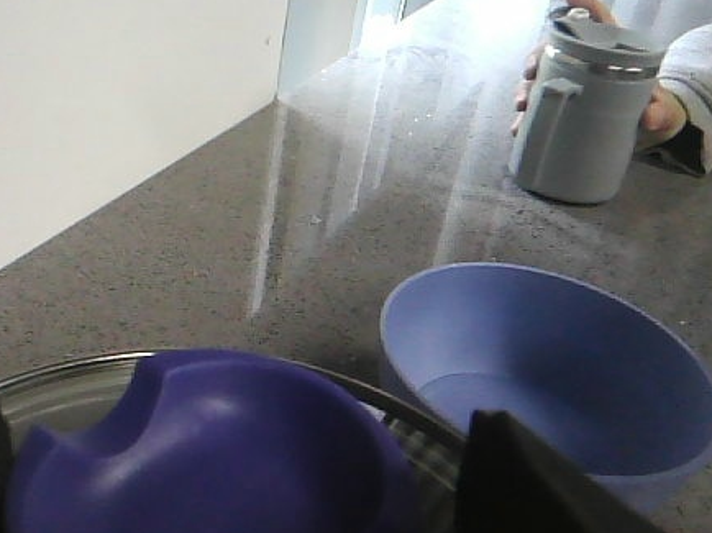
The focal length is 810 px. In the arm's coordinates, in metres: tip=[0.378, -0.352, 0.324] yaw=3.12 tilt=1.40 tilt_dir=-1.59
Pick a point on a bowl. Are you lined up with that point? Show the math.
Bowl: pixel (532, 343)
Where the gripper would land, going straight down: (234, 523)
Error right in the picture ~ 0.167 m
Error up in the picture ~ 0.258 m
Picture right, in the arm's axes = (cos(yaw), sin(yaw)) = (cos(3.12), sin(3.12)) = (-1.000, 0.022)
Picture up, in the arm's axes = (-sin(yaw), cos(yaw)) = (-0.022, -1.000)
Move = error right * picture right + error up * picture up = 0.167 * (-1.000, 0.022) + 0.258 * (-0.022, -1.000) = (-0.173, -0.254) m
Target = tip + move = (0.378, -0.352) + (-0.173, -0.254) = (0.205, -0.606) m
Distance to move = sqrt((-0.173)**2 + (-0.254)**2) = 0.307 m
Lined up (within 0.02 m)? 0.307 >= 0.02, so no
